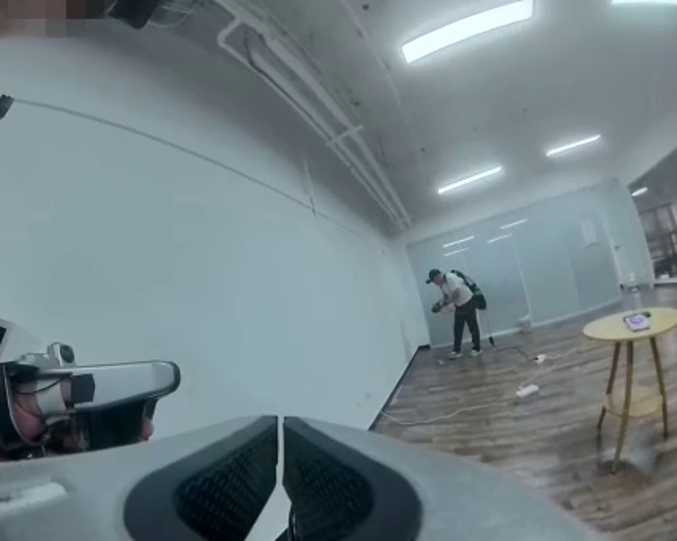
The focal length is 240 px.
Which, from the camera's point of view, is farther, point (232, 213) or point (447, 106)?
point (447, 106)

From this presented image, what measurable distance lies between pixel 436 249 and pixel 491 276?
117.1 centimetres

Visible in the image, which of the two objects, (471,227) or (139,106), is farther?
(471,227)

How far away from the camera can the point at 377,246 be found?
3818mm

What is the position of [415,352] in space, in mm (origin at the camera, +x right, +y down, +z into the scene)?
(1505, 1515, 4392)

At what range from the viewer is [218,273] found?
92.7 centimetres

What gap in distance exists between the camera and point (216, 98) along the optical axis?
1.287 metres

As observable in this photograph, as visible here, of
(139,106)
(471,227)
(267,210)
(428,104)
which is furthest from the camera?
(471,227)

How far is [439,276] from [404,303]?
1012 millimetres

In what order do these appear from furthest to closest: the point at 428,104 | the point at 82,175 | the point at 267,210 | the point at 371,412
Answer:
the point at 428,104
the point at 371,412
the point at 267,210
the point at 82,175

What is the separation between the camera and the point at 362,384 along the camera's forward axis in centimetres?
190.4

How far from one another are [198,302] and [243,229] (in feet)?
1.650

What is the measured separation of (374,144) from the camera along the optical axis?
3.509 m

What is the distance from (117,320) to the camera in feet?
1.618

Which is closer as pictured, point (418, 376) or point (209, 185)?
point (209, 185)

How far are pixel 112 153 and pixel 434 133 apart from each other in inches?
164.28

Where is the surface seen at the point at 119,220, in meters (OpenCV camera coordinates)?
(-0.712, -0.193, 0.578)

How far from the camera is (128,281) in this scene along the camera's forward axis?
56.1cm

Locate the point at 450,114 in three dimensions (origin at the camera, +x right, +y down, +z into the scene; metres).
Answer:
(1.718, -2.278, 3.194)

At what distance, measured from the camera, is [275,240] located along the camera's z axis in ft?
4.543

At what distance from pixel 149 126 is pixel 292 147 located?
4.817 feet

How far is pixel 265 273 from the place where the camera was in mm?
1217

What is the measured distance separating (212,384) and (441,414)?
2.028 m
